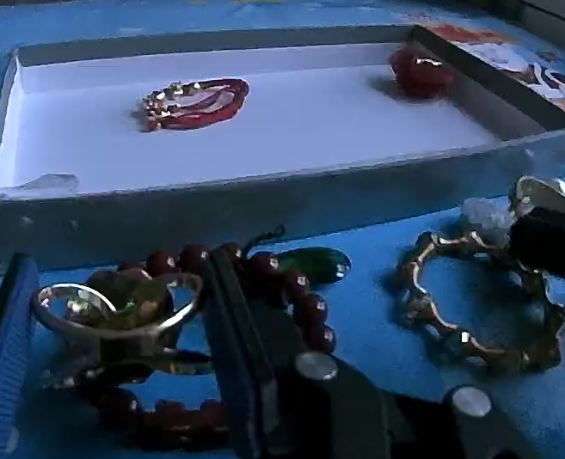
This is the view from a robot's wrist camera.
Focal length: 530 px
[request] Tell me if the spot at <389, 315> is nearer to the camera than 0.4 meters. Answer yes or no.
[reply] Yes.
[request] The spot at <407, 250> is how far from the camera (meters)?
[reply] Maybe 0.215 meters.
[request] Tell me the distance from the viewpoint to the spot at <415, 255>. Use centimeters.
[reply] That's 20.5 centimeters.
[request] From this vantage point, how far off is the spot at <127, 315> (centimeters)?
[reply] Close to 12.0 centimeters.
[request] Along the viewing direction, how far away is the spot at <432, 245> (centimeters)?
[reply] It's roughly 20.9 centimeters from the lens.
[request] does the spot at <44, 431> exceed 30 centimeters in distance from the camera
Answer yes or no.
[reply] No.
